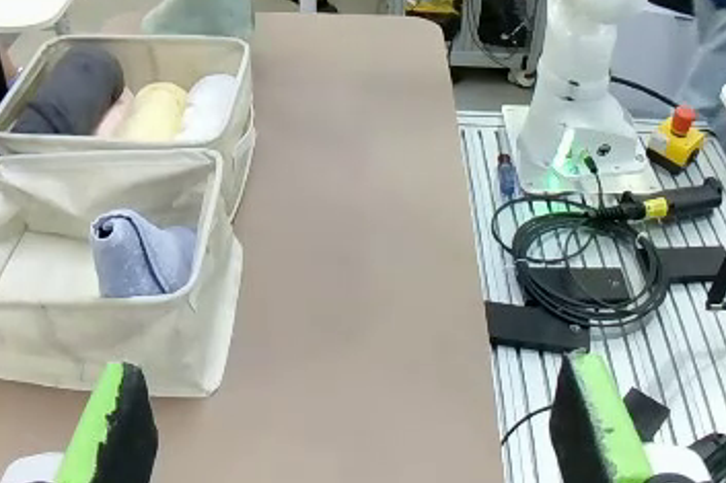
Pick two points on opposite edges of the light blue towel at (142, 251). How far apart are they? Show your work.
True size ≈ 6.6 cm
Edge pixels: (142, 216), (142, 294)
Size in pixels = 294 - 216 = 78 px
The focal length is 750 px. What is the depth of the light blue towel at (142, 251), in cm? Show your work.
Depth = focal length * true size / size in pixels = 750 * 6.6 / 78 = 63.5 cm
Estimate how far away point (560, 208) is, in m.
1.10
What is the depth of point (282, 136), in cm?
99.7
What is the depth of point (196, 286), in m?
0.62
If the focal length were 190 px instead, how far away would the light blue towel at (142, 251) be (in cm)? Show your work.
Depth = focal length * true size / size in pixels = 190 * 6.6 / 78 = 16.1 cm
